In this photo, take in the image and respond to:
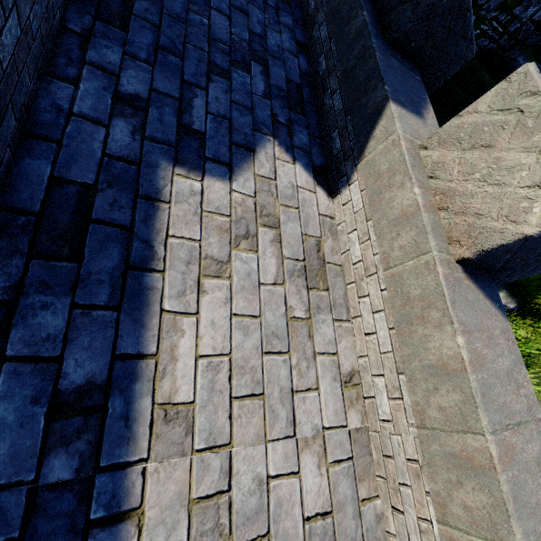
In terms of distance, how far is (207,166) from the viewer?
2.86 metres

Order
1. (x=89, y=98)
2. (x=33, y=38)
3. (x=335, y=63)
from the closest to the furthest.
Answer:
1. (x=33, y=38)
2. (x=89, y=98)
3. (x=335, y=63)

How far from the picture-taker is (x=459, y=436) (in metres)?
2.08

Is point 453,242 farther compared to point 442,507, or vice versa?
point 453,242

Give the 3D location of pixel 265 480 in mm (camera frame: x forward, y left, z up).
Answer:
(2156, 39, -1520)

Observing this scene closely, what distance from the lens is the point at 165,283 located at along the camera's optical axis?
229cm

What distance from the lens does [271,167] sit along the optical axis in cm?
329

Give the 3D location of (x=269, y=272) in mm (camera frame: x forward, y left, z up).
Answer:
(2807, 8, -13)

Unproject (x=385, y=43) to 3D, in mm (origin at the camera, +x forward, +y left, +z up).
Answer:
(3545, -1435, 2852)

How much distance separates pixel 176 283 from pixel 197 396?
858 millimetres

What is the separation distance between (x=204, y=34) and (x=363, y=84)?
2.04 m

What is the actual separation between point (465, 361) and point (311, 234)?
1.84 meters

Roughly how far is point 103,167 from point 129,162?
0.75 feet

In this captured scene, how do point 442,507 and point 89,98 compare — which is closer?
point 442,507

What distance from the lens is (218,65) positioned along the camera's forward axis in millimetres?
3471

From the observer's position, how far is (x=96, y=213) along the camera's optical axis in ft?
7.23

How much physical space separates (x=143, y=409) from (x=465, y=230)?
2.85 m

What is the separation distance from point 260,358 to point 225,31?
161 inches

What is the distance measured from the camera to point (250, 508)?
6.72ft

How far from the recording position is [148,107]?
9.05 ft

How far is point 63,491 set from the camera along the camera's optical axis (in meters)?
1.65

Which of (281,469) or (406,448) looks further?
(406,448)

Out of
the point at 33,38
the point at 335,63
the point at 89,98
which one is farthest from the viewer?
the point at 335,63
